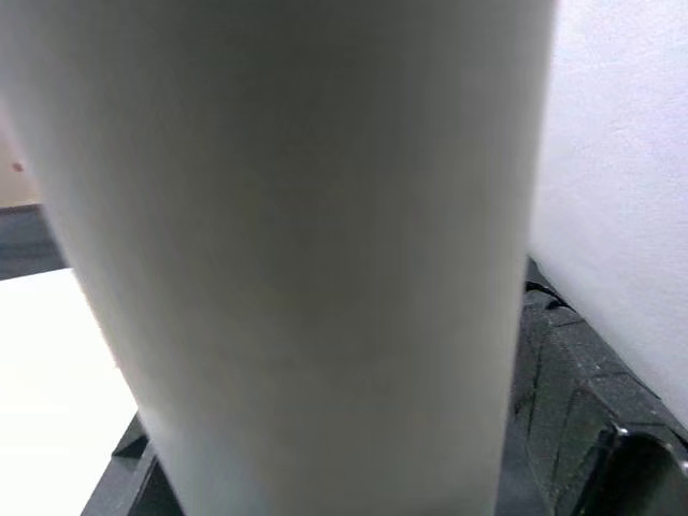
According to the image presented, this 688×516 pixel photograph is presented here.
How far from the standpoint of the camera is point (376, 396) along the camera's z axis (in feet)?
0.20

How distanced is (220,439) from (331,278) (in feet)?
0.12

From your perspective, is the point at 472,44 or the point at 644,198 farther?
the point at 644,198

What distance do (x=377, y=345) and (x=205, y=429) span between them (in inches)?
1.32

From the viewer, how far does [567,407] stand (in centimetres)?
6.7

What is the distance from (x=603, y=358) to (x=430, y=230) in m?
0.04

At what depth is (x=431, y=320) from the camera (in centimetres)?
6.0

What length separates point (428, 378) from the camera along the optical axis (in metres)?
0.07

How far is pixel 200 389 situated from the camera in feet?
0.21

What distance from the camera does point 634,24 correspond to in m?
0.30

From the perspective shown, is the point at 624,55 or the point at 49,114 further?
the point at 624,55

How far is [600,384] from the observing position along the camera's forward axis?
0.207 ft

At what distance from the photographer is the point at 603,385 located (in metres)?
0.06

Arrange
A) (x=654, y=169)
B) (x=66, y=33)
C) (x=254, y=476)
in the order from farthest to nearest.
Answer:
(x=654, y=169)
(x=254, y=476)
(x=66, y=33)

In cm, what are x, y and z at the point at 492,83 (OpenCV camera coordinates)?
(2.6, -3.0, 7.5)

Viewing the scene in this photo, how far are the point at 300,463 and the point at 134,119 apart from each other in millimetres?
54

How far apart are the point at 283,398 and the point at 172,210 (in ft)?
0.10

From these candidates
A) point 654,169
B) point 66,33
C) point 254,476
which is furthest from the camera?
point 654,169

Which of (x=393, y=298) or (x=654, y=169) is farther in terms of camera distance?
(x=654, y=169)

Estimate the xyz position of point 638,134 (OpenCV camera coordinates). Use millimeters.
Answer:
(209, -85, 309)

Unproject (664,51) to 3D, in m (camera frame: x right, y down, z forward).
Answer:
(0.206, -0.131, 0.281)

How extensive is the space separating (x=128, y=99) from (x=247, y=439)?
51 mm

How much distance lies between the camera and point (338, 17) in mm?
46
